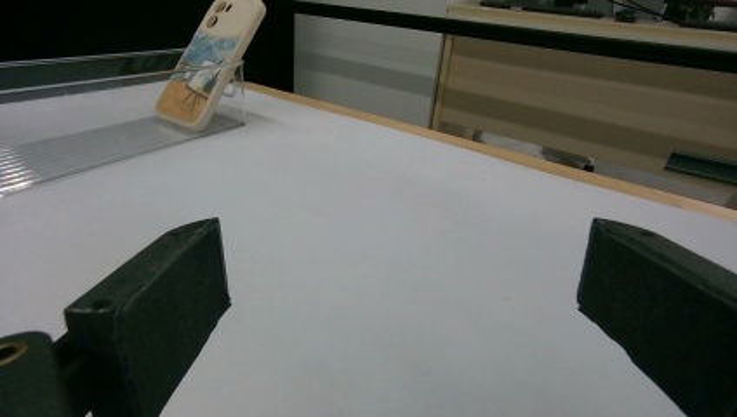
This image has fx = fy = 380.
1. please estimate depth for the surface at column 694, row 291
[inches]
approx. 2.6 inches
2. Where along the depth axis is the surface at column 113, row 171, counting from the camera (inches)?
approx. 13.0 inches
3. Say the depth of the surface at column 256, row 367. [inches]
approx. 6.8 inches
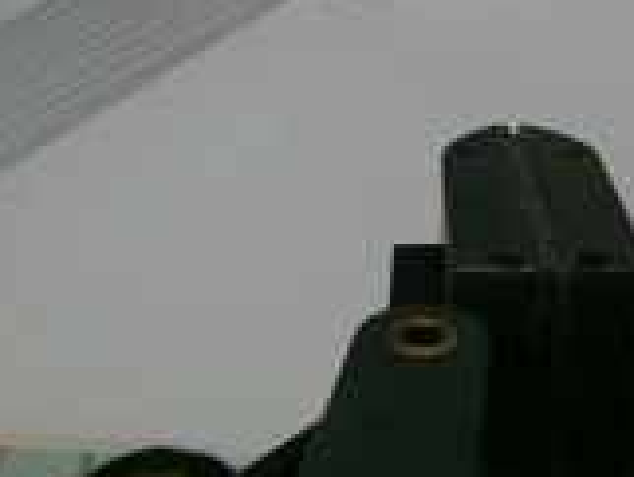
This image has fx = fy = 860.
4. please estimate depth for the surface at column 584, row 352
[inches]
approx. 3.0 inches
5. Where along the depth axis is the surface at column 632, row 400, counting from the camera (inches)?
approx. 2.8 inches
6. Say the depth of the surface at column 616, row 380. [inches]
approx. 3.0 inches
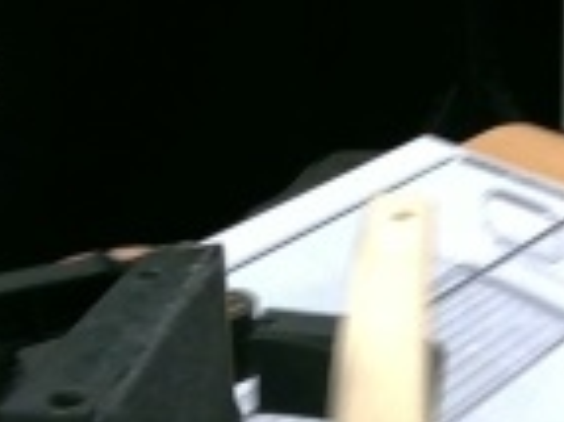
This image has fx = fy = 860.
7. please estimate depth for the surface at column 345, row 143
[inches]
approx. 63.9 inches
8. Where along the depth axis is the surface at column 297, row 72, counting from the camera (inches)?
approx. 59.5 inches
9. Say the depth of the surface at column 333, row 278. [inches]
approx. 20.8 inches
